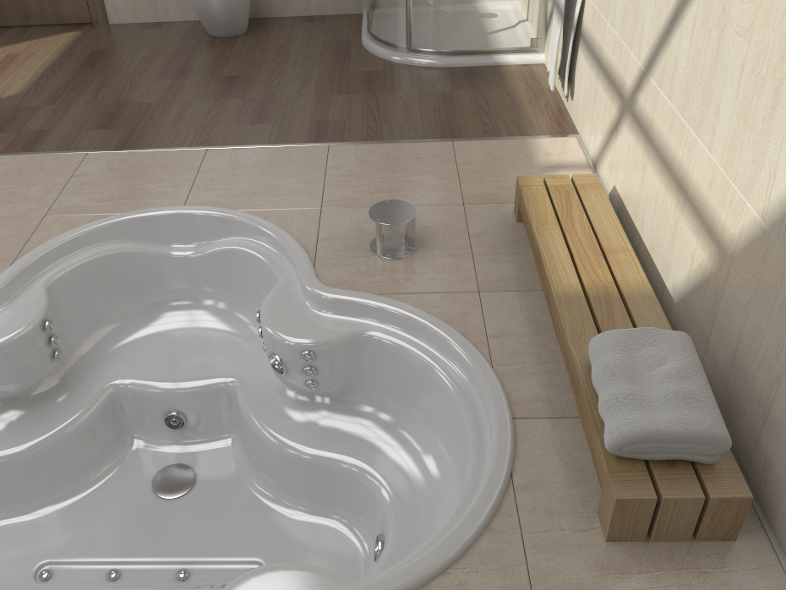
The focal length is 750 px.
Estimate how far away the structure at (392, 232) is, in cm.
239.1
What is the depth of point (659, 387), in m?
1.555
